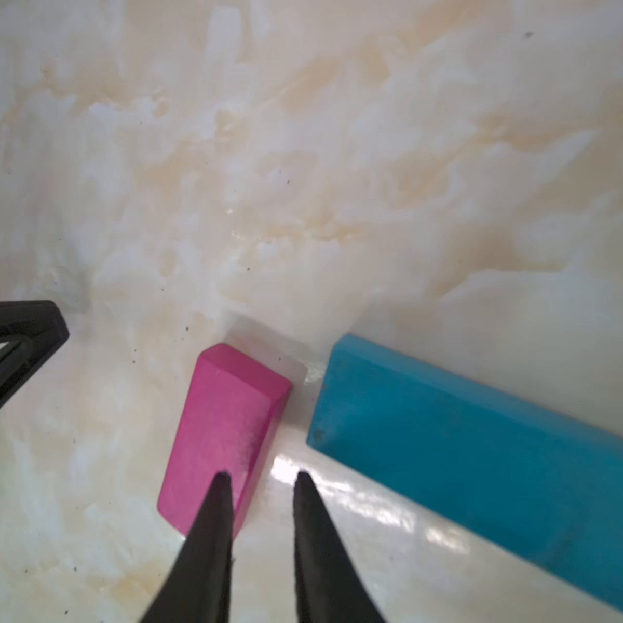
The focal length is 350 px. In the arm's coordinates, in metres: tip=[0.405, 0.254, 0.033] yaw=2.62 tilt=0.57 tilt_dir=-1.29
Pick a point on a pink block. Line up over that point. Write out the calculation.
Pink block: pixel (235, 403)
Going straight down, the gripper lands at: (297, 463)
Gap right in the picture ≈ -0.013 m
Gap up in the picture ≈ 0.023 m
Picture right, in the arm's axes = (cos(yaw), sin(yaw)) = (cos(2.62), sin(2.62)) = (-0.867, 0.498)
Picture up, in the arm's axes = (-sin(yaw), cos(yaw)) = (-0.498, -0.867)
Move = gap right * picture right + gap up * picture up = -0.013 * (-0.867, 0.498) + 0.023 * (-0.498, -0.867) = (0.000, -0.026) m
Goal = tip + move = (0.405, 0.254) + (0.000, -0.026) = (0.405, 0.228) m
Length of the move = sqrt(0.000^2 + (-0.026)^2) = 0.026 m
Lined up before the move (within 0.02 m)? 0.026 >= 0.02, so no
